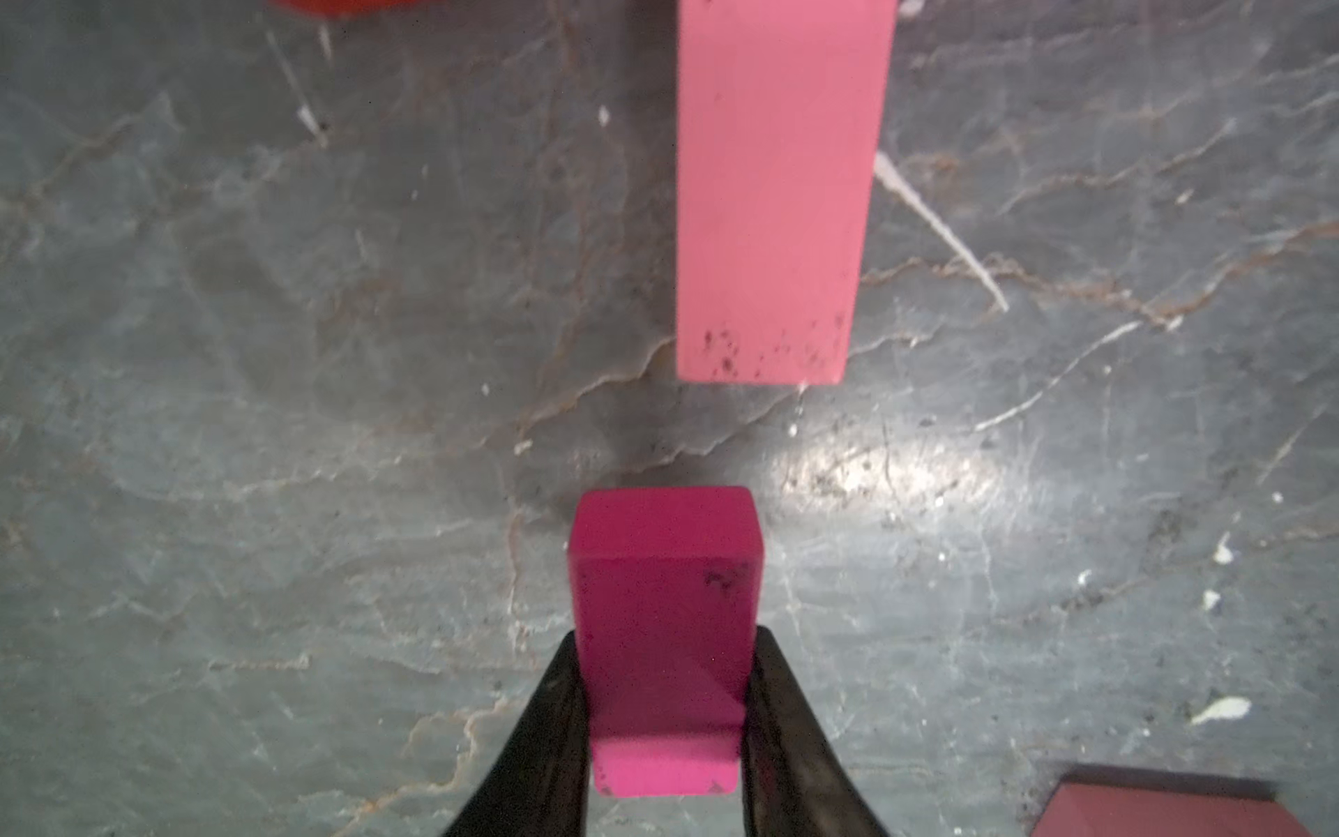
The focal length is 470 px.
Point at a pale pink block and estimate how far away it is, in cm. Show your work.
Position in the image: (783, 65)
Endpoints: (678, 189), (869, 192)
Span in the image = sqrt((869 - 678)**2 + (192 - 189)**2) = 191 px
Actual span ~ 2.8 cm
Depth = focal length * actual span / span in the image = 470 * 2.8 / 191 = 6.9 cm
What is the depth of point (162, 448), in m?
0.112
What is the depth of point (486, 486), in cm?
11.0
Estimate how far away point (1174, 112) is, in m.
0.074
